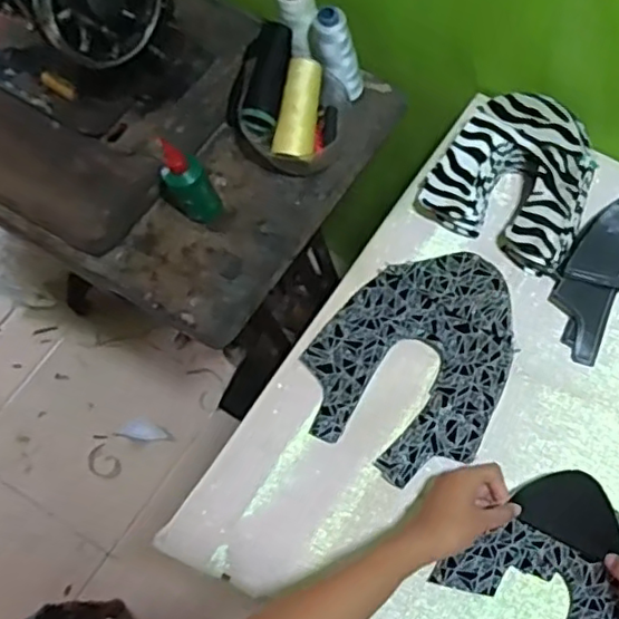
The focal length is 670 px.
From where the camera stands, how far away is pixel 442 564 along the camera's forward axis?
1.931ft

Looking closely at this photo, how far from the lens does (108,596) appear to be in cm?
139.3

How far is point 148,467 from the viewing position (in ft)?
4.904

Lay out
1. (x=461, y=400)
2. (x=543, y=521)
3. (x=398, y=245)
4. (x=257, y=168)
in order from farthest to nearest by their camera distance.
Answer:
(x=257, y=168)
(x=398, y=245)
(x=461, y=400)
(x=543, y=521)

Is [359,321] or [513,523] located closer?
[513,523]

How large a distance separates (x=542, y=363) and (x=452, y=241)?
0.171 meters

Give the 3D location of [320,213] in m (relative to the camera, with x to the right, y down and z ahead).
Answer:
(0.022, -0.107, 0.801)

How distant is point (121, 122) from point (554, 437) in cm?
62.0

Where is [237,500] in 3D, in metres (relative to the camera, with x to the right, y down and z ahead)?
(-0.065, 0.191, 0.675)

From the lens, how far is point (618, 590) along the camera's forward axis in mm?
530

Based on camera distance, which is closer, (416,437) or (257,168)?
(416,437)

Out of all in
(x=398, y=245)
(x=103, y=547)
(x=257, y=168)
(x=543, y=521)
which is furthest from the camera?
(x=103, y=547)

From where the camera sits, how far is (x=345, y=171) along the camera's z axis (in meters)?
0.816

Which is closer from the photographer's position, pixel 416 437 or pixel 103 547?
pixel 416 437

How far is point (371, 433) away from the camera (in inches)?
26.37

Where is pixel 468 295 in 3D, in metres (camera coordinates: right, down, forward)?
(0.167, -0.014, 0.669)

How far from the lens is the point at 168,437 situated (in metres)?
1.510

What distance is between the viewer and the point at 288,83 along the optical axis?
0.784 metres

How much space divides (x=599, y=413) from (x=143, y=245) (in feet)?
1.746

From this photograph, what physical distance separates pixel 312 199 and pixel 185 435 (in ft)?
2.774

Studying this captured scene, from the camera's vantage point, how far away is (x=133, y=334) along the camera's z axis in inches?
65.29

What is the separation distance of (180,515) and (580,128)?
568 millimetres

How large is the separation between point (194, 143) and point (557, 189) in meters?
0.430
